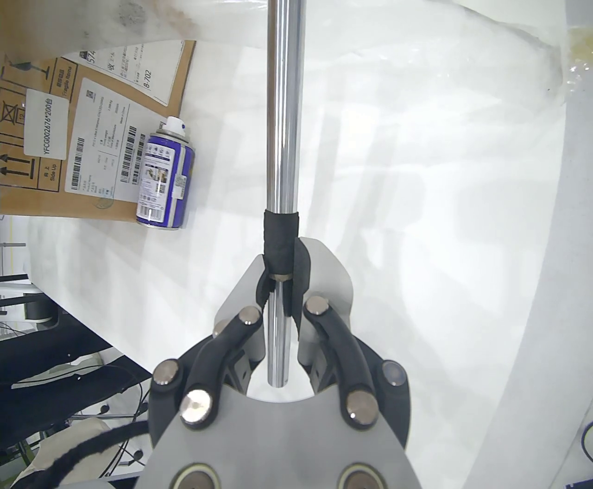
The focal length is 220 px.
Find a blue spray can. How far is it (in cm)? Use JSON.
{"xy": [166, 181], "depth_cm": 23.5}
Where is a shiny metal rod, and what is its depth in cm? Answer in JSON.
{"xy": [283, 106], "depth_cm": 8.8}
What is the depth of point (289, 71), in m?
0.08
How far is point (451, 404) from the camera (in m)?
0.15
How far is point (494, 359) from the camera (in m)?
0.14
